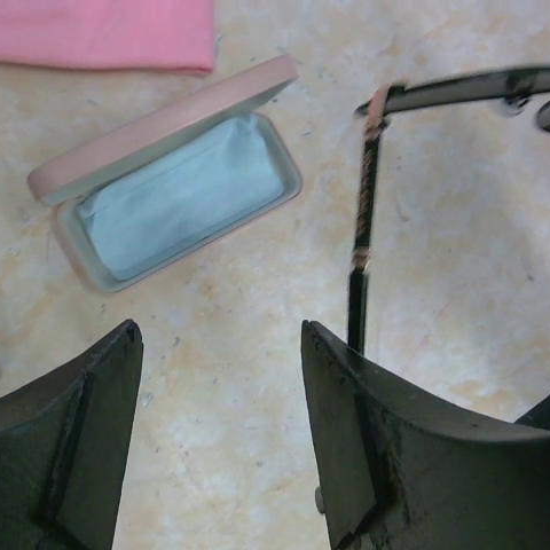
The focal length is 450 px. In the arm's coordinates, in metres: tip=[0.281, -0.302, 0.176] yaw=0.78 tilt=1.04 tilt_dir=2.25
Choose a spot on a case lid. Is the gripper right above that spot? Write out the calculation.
Case lid: pixel (81, 171)
Going straight down, the gripper lands at: (185, 340)
Error right in the image ≈ -0.059 m
Error up in the image ≈ 0.082 m
Image right, in the arm's axes = (cos(yaw), sin(yaw)) = (cos(0.78), sin(0.78)) = (0.711, 0.703)
Image up, in the arm's axes = (-sin(yaw), cos(yaw)) = (-0.703, 0.711)
Move = error right × image right + error up × image up = -0.059 × (0.711, 0.703) + 0.082 × (-0.703, 0.711) = (-0.100, 0.017) m
Target = tip + move = (0.281, -0.302) + (-0.100, 0.017) = (0.181, -0.285) m
Distance to move = √((-0.100)² + 0.017²) = 0.101 m
Lined up (within 0.02 m)? 0.101 ≥ 0.02, so no
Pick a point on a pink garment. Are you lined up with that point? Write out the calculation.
Pink garment: pixel (163, 34)
Going straight down, the gripper lands at: (185, 340)
Error right in the image ≈ -0.020 m
Error up in the image ≈ 0.206 m
Image right, in the arm's axes = (cos(yaw), sin(yaw)) = (cos(0.78), sin(0.78)) = (0.711, 0.703)
Image up, in the arm's axes = (-sin(yaw), cos(yaw)) = (-0.703, 0.711)
Move = error right × image right + error up × image up = -0.020 × (0.711, 0.703) + 0.206 × (-0.703, 0.711) = (-0.159, 0.132) m
Target = tip + move = (0.281, -0.302) + (-0.159, 0.132) = (0.122, -0.170) m
Distance to move = √((-0.159)² + 0.132²) = 0.207 m
Lined up (within 0.02 m)? 0.207 ≥ 0.02, so no
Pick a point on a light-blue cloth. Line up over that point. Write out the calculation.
Light-blue cloth: pixel (160, 209)
Going straight down, the gripper lands at: (185, 340)
Error right in the image ≈ -0.018 m
Error up in the image ≈ 0.088 m
Image right, in the arm's axes = (cos(yaw), sin(yaw)) = (cos(0.78), sin(0.78)) = (0.711, 0.703)
Image up, in the arm's axes = (-sin(yaw), cos(yaw)) = (-0.703, 0.711)
Move = error right × image right + error up × image up = -0.018 × (0.711, 0.703) + 0.088 × (-0.703, 0.711) = (-0.075, 0.050) m
Target = tip + move = (0.281, -0.302) + (-0.075, 0.050) = (0.206, -0.252) m
Distance to move = √((-0.075)² + 0.050²) = 0.090 m
Lined up to begin with (within 0.02 m)? 0.090 ≥ 0.02, so no
